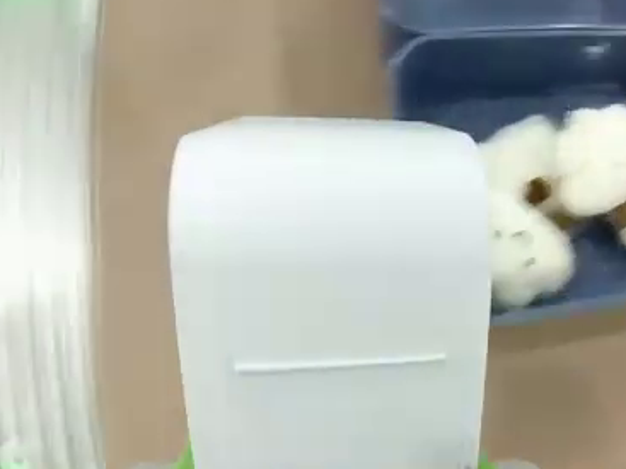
### How far from the camera would you say the point at x=125, y=278 is in centimetres? Roughly is fine. Say it as you would aloud.
forty-eight centimetres

### How far do you reckon the point at x=406, y=449 is from the point at x=50, y=101 in centimetres? Roughly is fine. Say it as you would aloud.
sixty-nine centimetres

### What's the distance from my viewpoint to the point at x=84, y=40 in centimetres? Roughly is fine. Say it as you would aloud.
sixty-nine centimetres

### Next: the point at x=137, y=123 or the point at x=50, y=101, which is closer to the camera?
the point at x=137, y=123

### Checking: how far is the point at x=406, y=449 from my camera right now in centimetres? Roughly is fine. Say it as you would aloud.
nine centimetres

### Work out how far the point at x=333, y=314 is from the camera's viewpoint. Measure in centimetres. Roughly is fine. Say it as you would aloud.
eight centimetres

### Would the point at x=608, y=227 be more than 40 centimetres from the camera in this shot? (Y/N)
Y

### The point at x=608, y=227 from the point at x=125, y=278, distance in centimetres? Roughly is fine. Say it as you would aloud.
forty centimetres

